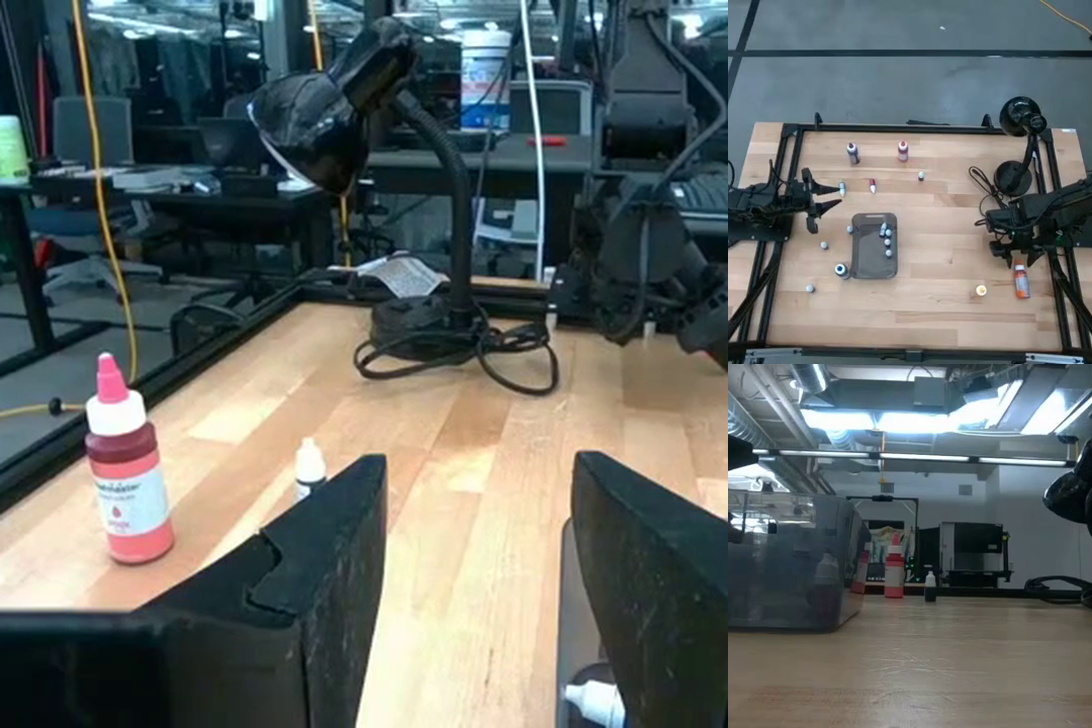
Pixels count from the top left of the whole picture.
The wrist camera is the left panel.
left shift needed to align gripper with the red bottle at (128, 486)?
yes
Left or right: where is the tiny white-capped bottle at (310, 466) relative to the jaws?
left
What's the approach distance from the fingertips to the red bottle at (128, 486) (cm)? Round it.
approx. 21 cm
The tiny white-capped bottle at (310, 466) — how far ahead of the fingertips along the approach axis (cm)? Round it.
approx. 26 cm
